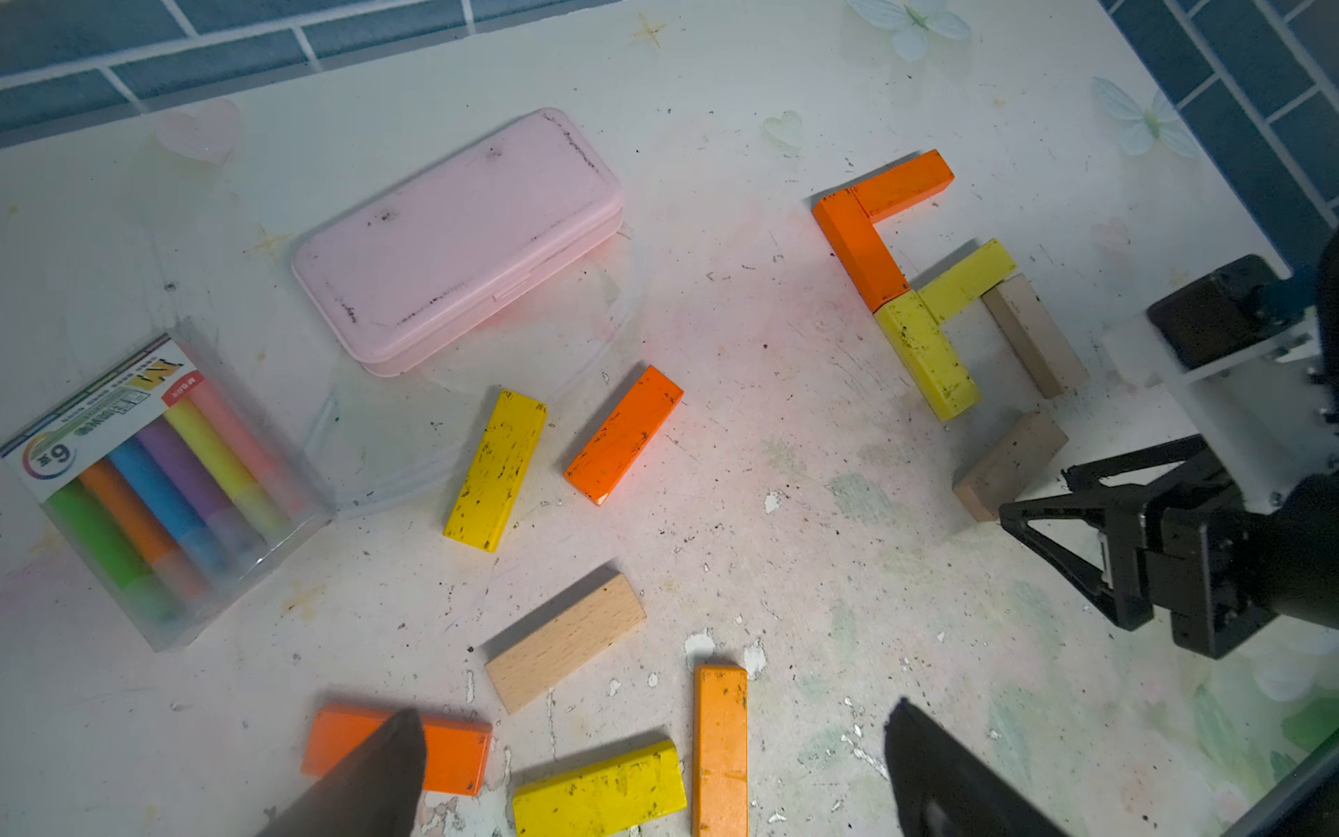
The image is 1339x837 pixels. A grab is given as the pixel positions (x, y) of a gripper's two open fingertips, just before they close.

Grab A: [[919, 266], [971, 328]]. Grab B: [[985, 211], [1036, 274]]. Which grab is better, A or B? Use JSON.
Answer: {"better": "A", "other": "misses"}

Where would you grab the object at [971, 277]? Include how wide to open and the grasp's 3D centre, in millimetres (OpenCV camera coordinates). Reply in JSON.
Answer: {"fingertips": [[925, 261], [961, 335]], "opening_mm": 61, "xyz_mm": [221, -107, 360]}

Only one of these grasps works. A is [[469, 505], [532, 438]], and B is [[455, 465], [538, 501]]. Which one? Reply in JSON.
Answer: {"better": "B", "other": "too_narrow"}

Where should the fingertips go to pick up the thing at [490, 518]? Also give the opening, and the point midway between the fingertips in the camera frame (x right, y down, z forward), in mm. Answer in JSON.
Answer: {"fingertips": [[460, 455], [543, 486]], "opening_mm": 52, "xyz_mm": [-94, 14, 289]}

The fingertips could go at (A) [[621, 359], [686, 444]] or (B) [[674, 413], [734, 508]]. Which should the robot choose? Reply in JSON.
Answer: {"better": "A", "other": "finger_hits_object"}

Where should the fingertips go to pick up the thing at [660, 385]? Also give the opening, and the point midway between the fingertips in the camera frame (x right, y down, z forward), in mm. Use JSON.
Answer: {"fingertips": [[595, 411], [656, 462]], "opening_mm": 50, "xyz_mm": [-19, -6, 303]}

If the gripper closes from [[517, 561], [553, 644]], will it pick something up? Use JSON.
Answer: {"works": false, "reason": "finger_hits_object"}

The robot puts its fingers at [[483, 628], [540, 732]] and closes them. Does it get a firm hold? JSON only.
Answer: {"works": true}

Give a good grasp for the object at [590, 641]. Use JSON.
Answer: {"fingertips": [[548, 598], [591, 681]]}

